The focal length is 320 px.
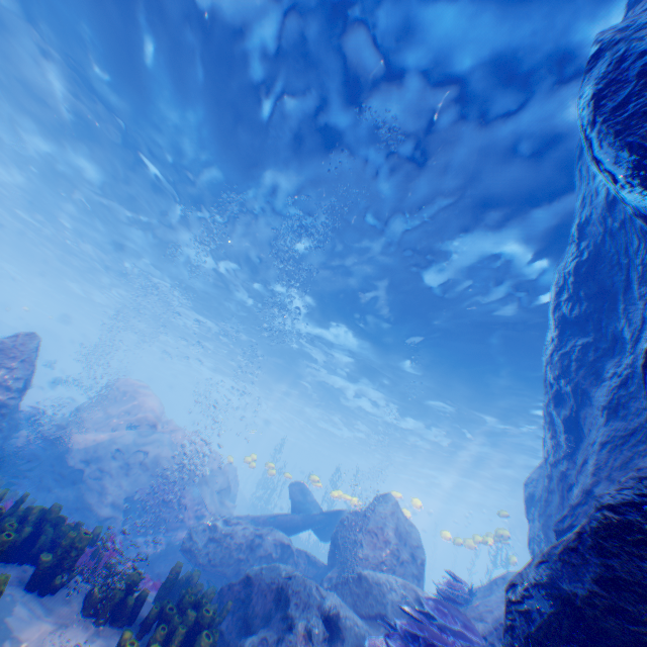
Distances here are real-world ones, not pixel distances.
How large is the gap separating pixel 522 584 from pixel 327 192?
10.9 meters

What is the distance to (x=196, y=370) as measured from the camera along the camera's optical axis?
164 feet

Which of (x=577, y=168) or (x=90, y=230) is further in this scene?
(x=90, y=230)

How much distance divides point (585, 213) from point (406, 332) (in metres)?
10.2

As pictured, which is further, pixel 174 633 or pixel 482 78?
pixel 482 78

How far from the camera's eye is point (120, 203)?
58.0ft

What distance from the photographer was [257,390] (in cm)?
4381

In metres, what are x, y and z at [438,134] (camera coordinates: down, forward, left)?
(-4.83, 8.28, -2.94)

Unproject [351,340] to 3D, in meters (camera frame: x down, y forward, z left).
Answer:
(1.02, 19.86, -1.71)

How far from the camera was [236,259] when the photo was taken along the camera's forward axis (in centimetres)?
1753

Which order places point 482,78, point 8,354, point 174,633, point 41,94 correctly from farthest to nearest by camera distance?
point 41,94 → point 8,354 → point 482,78 → point 174,633

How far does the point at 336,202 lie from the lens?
11.5 metres

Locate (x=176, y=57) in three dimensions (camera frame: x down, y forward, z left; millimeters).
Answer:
(-7778, 9445, 4295)

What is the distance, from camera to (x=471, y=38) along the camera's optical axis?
6.55m

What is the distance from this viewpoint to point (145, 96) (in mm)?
11070

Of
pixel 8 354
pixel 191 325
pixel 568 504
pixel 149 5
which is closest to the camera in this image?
pixel 568 504

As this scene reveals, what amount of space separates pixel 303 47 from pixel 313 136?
2174 millimetres

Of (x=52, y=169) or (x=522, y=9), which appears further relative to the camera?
(x=52, y=169)

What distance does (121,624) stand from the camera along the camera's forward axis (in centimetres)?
417

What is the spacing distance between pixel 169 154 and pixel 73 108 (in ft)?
14.3

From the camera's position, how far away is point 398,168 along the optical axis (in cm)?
946

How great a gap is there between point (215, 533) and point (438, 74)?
13.4 metres

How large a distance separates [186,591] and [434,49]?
11015mm
